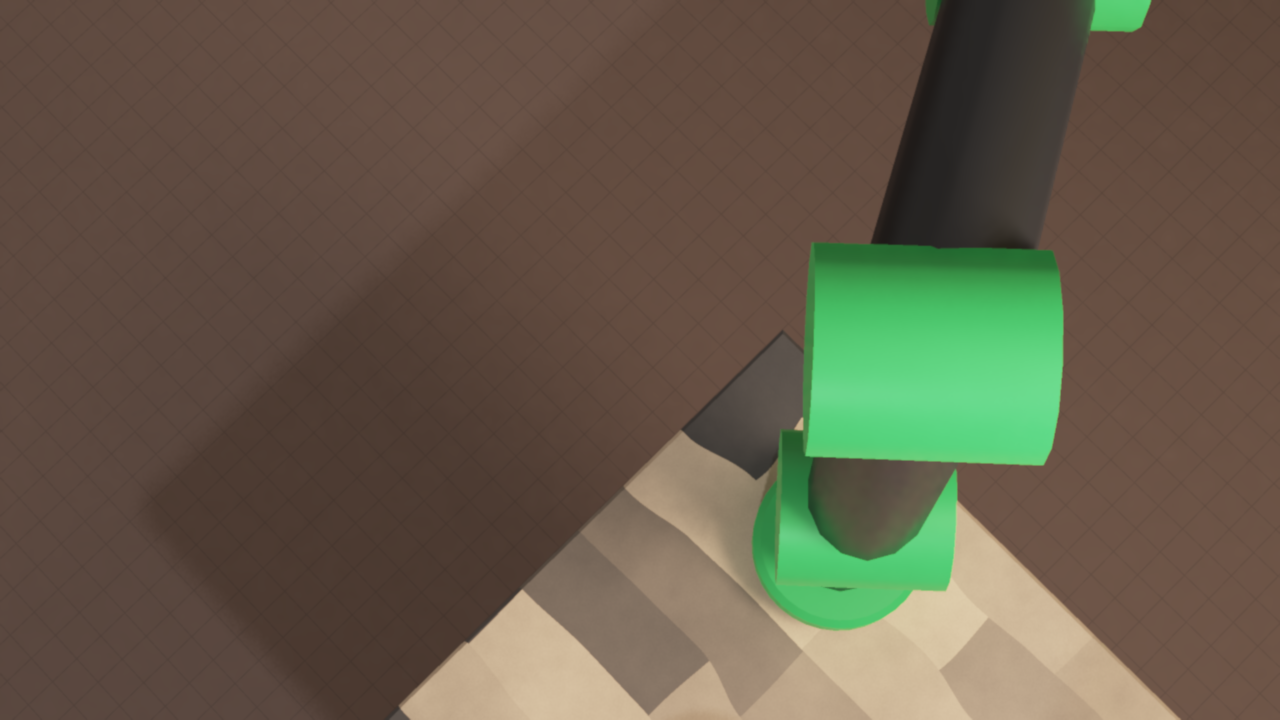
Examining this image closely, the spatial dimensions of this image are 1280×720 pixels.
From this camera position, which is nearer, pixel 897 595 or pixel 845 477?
pixel 845 477

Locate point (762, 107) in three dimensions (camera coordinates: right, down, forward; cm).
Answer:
(11.2, -23.1, 182.5)

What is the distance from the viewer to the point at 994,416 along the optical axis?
0.61 meters

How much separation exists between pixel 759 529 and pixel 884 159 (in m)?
0.84

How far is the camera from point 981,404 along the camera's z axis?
0.60 meters

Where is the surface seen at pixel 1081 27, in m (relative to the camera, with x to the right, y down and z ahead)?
(0.153, -0.115, 0.690)

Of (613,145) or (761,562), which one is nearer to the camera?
(761,562)

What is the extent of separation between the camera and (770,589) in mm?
1031

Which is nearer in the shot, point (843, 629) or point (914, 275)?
point (914, 275)

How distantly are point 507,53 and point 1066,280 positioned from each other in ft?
1.81

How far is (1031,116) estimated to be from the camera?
2.157ft

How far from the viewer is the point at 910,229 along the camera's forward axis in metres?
0.63

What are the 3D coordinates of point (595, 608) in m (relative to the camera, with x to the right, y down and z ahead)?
(-0.024, 0.133, 1.064)

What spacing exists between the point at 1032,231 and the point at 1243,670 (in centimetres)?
118.6

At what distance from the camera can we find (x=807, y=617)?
3.368ft

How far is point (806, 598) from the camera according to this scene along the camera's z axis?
102.6cm

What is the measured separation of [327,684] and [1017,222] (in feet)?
4.00

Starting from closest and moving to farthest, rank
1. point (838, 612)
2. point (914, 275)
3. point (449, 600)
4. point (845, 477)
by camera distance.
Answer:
point (914, 275) < point (845, 477) < point (838, 612) < point (449, 600)

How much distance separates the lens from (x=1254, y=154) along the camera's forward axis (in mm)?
1802

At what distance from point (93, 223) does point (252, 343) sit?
0.19 meters

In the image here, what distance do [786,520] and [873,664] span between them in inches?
9.03

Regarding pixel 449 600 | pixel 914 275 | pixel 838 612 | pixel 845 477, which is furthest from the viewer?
pixel 449 600

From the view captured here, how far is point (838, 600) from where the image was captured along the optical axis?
3.364 feet
